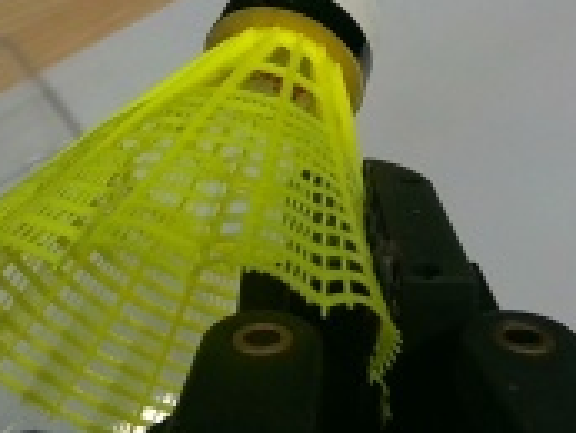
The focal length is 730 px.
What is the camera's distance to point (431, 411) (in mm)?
81

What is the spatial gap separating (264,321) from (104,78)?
1.087 ft

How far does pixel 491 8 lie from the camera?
404 millimetres

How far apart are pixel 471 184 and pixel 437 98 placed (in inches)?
2.15

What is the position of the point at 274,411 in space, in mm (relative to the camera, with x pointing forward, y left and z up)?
(63, 1, -17)

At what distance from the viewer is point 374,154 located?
1.160ft

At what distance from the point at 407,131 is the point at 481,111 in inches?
1.57

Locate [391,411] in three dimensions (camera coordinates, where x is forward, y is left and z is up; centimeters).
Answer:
(8.1, -1.1, -2.2)

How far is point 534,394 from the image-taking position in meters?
0.066

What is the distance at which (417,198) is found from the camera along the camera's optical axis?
0.097 m

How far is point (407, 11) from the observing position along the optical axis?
1.323 feet

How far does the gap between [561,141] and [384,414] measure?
1.002ft

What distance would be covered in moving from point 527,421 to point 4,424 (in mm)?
269

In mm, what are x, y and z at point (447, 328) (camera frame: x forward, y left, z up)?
(80, -18, -12)

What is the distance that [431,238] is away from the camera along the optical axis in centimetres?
8.9

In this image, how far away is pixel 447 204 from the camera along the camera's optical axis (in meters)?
0.336

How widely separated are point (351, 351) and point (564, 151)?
0.992ft

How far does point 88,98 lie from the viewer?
1.230ft
